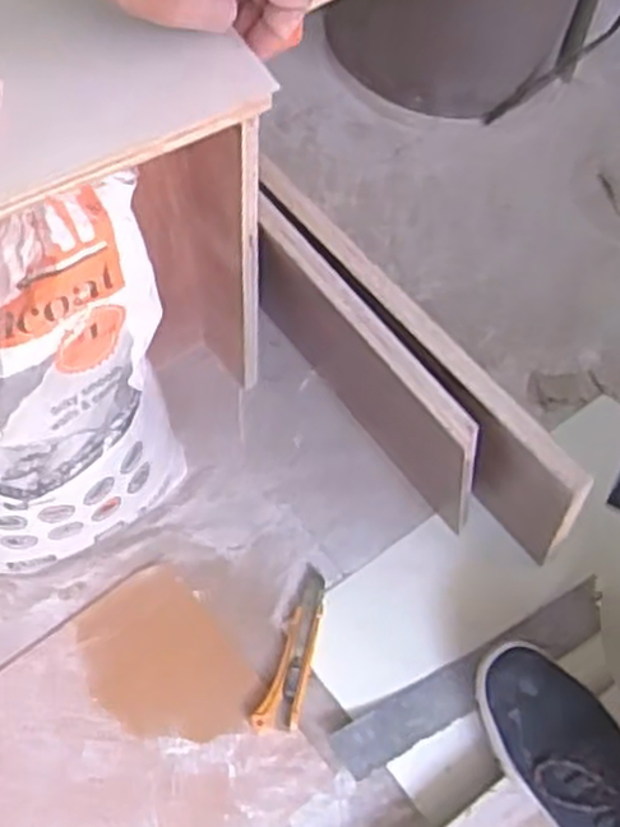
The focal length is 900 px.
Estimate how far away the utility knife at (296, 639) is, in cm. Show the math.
Edge pixels: (318, 570), (262, 729)
Real size parallel to the image plane ≈ 15.9 cm
Size in the image = √((318 - 262)² + (729 - 570)²) = 169 px
Distance = focal length · real size / size in the image = 900 · 15.9 / 169 = 84.7 cm
